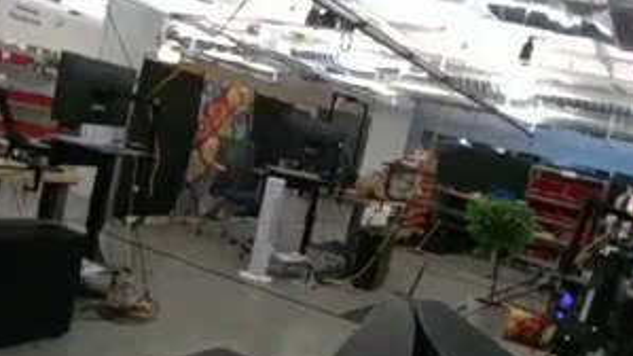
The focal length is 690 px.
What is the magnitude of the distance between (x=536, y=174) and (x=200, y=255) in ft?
9.916

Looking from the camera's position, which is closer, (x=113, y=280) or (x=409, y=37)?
(x=113, y=280)

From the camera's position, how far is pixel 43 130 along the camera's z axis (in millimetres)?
4264

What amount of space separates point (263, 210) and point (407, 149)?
1417mm

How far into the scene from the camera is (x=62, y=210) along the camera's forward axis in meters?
4.247

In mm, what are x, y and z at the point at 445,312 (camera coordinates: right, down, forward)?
(18, 19, 95)

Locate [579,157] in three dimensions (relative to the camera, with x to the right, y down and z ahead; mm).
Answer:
(2200, -166, 5619)

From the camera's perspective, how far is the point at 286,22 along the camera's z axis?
612.5cm

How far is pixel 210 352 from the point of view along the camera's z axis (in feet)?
12.939

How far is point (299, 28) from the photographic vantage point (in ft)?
20.159

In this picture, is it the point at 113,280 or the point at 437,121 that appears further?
the point at 437,121

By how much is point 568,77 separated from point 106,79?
3615mm

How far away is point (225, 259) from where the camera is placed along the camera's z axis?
20.533 feet

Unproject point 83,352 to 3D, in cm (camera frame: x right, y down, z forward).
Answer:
(-119.9, 90.7, 357.9)

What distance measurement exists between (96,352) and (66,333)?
0.873 feet

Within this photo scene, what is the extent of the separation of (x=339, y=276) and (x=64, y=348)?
3.094 meters

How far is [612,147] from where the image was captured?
5514 millimetres

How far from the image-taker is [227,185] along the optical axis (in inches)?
258.23

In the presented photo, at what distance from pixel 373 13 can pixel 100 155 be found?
274.6 centimetres

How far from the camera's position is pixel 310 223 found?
6.375 m
